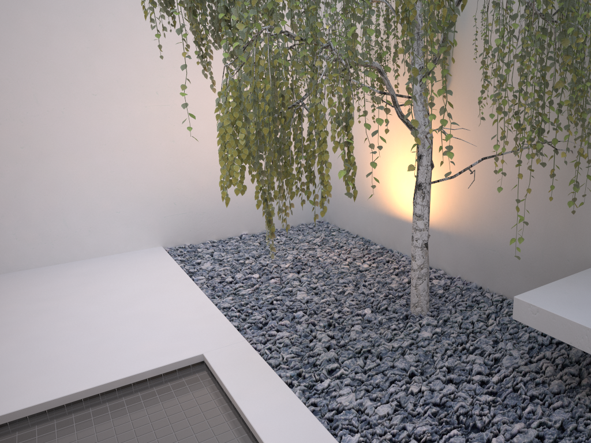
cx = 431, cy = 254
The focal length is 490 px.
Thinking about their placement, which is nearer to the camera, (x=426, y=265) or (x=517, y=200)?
(x=517, y=200)

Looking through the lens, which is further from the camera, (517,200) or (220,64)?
(220,64)

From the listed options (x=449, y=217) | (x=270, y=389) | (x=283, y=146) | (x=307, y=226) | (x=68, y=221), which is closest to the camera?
(x=283, y=146)

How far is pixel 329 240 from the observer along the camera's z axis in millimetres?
4339

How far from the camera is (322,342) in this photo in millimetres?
2542

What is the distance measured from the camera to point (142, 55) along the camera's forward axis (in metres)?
3.66

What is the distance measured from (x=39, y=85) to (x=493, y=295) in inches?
135

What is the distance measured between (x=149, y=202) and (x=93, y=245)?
512 mm

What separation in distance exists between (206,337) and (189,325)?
214 mm

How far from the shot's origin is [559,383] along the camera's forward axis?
2.13 m

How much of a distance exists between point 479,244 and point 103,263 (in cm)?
284

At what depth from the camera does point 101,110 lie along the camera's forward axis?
11.8 feet

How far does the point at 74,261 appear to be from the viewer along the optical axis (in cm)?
371

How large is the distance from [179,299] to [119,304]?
0.34 m

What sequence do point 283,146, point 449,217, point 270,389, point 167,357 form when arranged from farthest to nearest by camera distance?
point 449,217
point 167,357
point 270,389
point 283,146

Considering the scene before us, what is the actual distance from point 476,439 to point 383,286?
166 cm

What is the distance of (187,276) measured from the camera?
11.1ft

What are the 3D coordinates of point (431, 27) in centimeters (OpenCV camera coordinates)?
(-1, -70, 150)

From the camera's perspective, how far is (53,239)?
3.60 m

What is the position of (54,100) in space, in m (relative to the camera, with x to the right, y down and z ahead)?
(-2.67, -1.08, 3.41)

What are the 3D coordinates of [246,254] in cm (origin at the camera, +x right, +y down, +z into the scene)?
(-150, 0, 391)

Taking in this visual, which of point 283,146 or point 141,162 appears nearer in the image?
point 283,146

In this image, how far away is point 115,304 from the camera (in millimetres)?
2939
